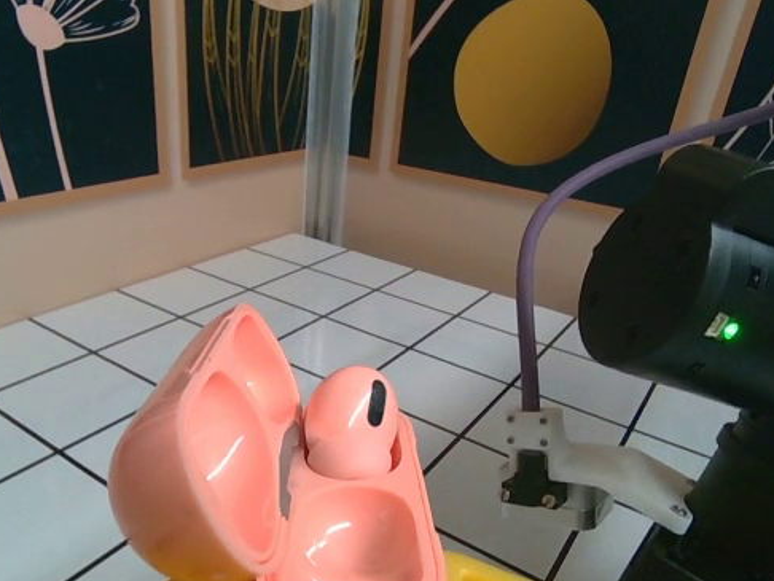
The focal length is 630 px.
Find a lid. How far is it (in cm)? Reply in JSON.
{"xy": [196, 459], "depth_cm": 6.5}
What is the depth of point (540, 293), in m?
0.760
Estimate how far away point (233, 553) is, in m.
0.065
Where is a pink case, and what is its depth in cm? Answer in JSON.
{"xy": [347, 573], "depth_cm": 7.6}
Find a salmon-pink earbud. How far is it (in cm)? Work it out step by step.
Location: (352, 414)
Edge pixels: (304, 422), (397, 422)
Size in pixels = 397 - 304 = 93 px
Physical size: about 1.5 cm
Distance from the camera = focal length * physical size / size in pixels = 630 * 1.5 / 93 = 10.2 cm
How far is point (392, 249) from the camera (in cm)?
86.5
